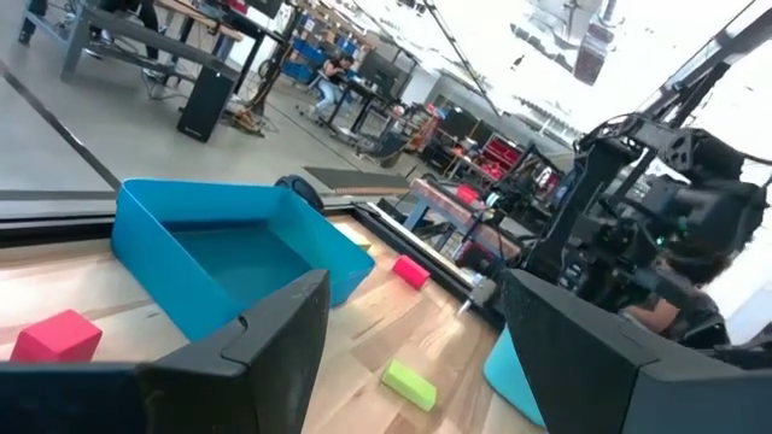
Which lateral direction should the end effector move to get clear of the blue tray at (215, 241)?
right
In this photo, which way must the yellow-green block at (401, 379) travel vertically to reach the blue tray at (215, 241): up or down?
up
State whether the blue tray at (215, 241) lies to the right or left of the yellow-green block at (401, 379) as seen in the image.
left
